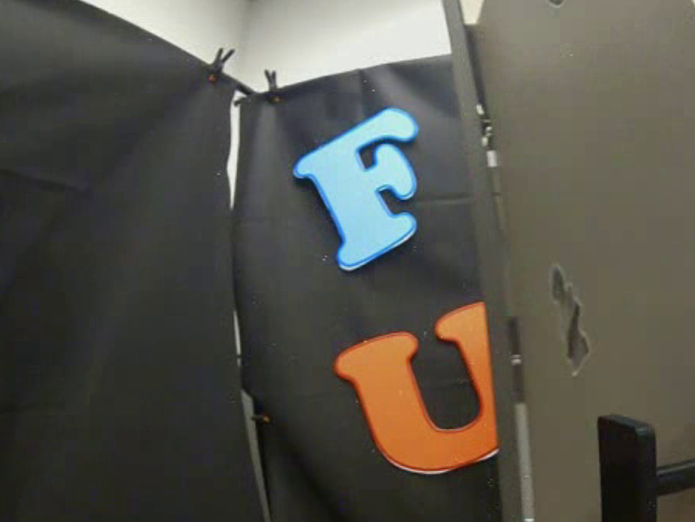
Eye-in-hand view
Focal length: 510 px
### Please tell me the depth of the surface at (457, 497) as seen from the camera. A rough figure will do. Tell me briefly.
It's roughly 827 mm from the lens.

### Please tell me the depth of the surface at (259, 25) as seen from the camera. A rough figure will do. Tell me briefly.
It's roughly 1715 mm from the lens.

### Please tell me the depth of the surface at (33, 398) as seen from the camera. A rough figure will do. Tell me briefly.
It's roughly 574 mm from the lens.

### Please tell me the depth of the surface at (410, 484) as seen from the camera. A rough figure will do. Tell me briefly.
It's roughly 860 mm from the lens.

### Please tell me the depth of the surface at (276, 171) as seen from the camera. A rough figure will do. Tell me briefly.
It's roughly 1087 mm from the lens.

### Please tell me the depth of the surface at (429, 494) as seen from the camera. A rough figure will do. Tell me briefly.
It's roughly 844 mm from the lens.

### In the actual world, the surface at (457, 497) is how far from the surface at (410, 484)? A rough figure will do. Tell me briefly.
About 97 mm, straight-line.

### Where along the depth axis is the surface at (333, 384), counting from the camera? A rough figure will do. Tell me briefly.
Approximately 944 mm.

